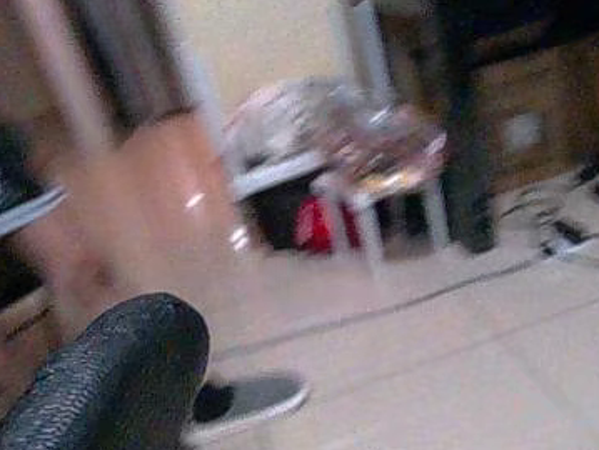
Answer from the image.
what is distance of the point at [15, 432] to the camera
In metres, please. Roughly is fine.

0.07 m or so.

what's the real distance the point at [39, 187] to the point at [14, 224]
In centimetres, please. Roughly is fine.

Looks like 8 cm.

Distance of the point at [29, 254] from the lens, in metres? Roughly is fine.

Roughly 1.22 m.

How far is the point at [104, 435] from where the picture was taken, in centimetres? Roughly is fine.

Depth: 7 cm.

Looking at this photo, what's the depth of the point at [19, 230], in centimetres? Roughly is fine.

About 119 cm.

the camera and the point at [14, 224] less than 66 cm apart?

nope

